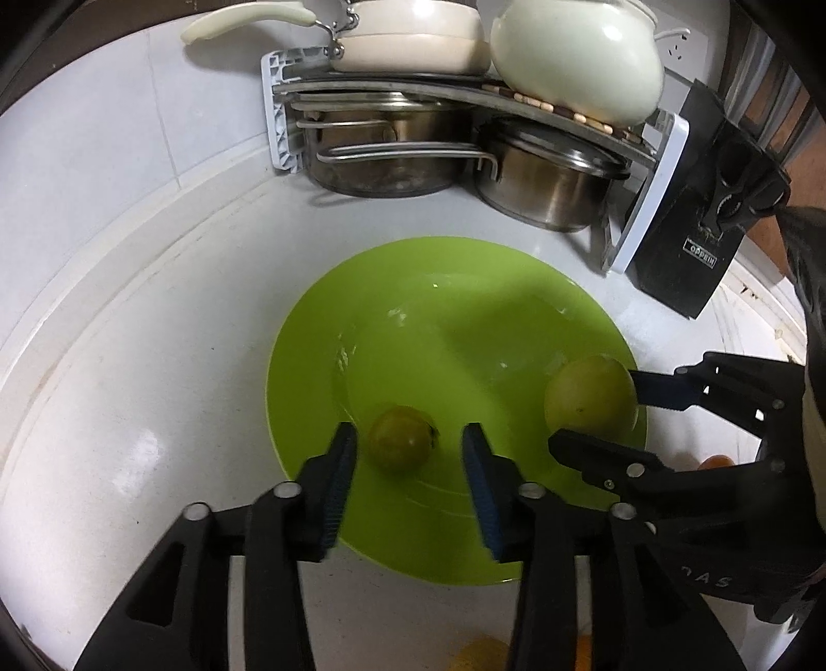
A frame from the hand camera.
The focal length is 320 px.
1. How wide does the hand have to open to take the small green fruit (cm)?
2.9
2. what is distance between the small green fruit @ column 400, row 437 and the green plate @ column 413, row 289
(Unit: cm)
11.3
